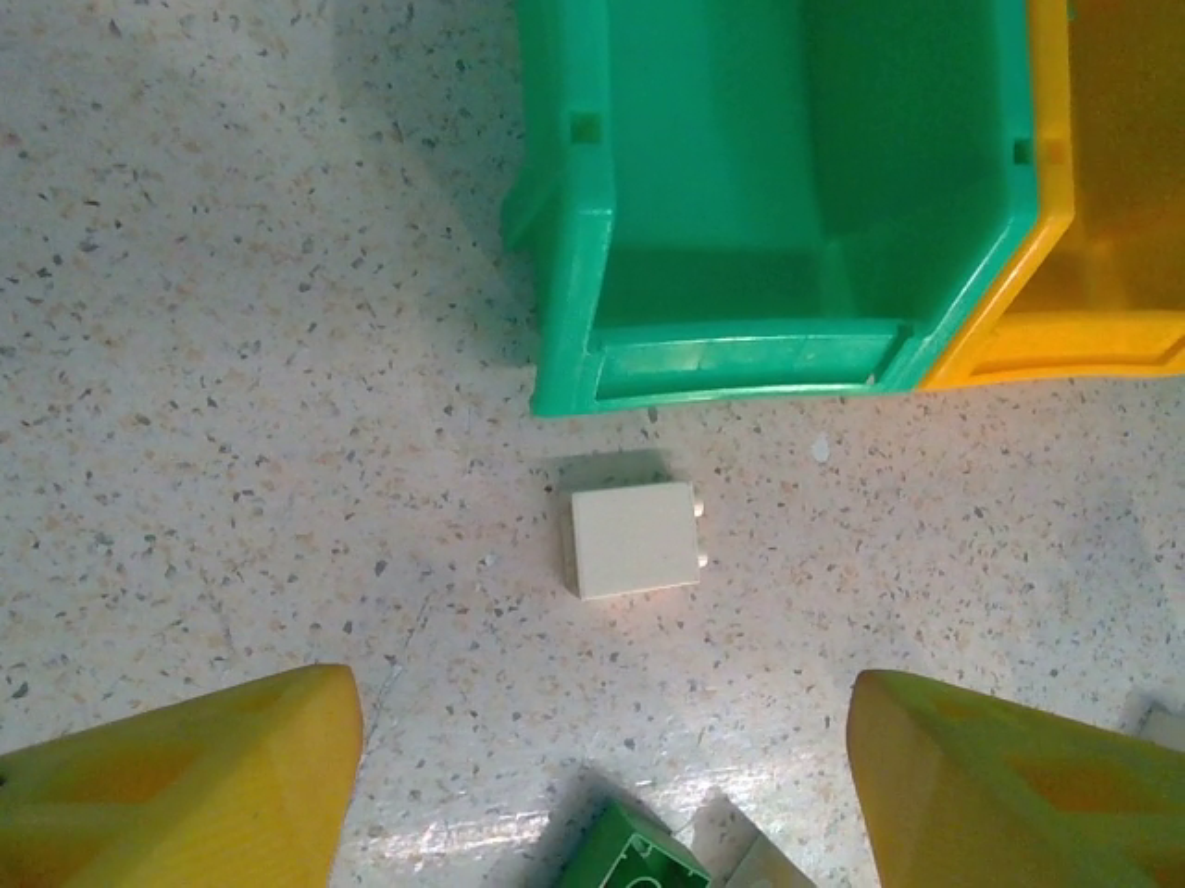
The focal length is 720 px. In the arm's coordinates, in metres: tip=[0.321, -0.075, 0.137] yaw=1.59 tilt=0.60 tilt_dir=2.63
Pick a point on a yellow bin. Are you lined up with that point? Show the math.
Yellow bin: at (1080, 332)
Where the gripper would land if lowered vertically: (465, 573)
Error right in the image ≈ 0.184 m
Error up in the image ≈ 0.074 m
Image right, in the arm's axes = (cos(yaw), sin(yaw)) = (cos(1.59), sin(1.59)) = (-0.019, 1.000)
Image up, in the arm's axes = (-sin(yaw), cos(yaw)) = (-1.000, -0.019)
Move = error right × image right + error up × image up = 0.184 × (-0.019, 1.000) + 0.074 × (-1.000, -0.019) = (-0.077, 0.183) m
New position = tip + move = (0.321, -0.075) + (-0.077, 0.183) = (0.244, 0.108) m
Distance to move = √((-0.077)² + 0.183²) = 0.199 m
Lined up (within 0.02 m)? 0.199 ≥ 0.02, so no
